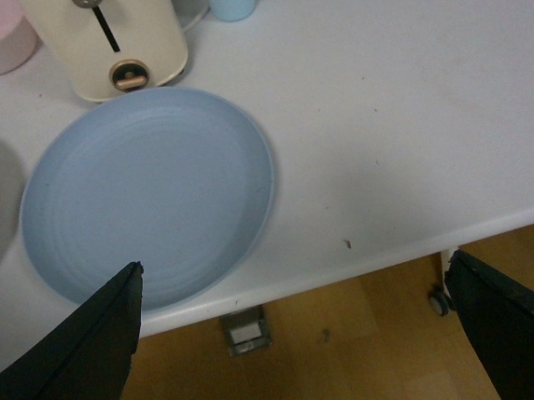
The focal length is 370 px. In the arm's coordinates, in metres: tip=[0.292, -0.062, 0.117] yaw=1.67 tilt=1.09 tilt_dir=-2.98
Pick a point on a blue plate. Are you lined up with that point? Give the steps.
Blue plate: pixel (158, 180)
Where the gripper would land if it went straight down: (285, 359)
Gap right in the image ~ -0.114 m
Gap up in the image ~ 0.154 m
Image right, in the arm's axes = (cos(yaw), sin(yaw)) = (cos(1.67), sin(1.67)) = (-0.099, 0.995)
Image up, in the arm's axes = (-sin(yaw), cos(yaw)) = (-0.995, -0.099)
Move = gap right * image right + gap up * image up = -0.114 * (-0.099, 0.995) + 0.154 * (-0.995, -0.099) = (-0.142, -0.129) m
Target = tip + move = (0.292, -0.062) + (-0.142, -0.129) = (0.150, -0.191) m
Distance to move = sqrt((-0.142)**2 + (-0.129)**2) = 0.192 m
Lined up (within 0.02 m)? 0.192 >= 0.02, so no
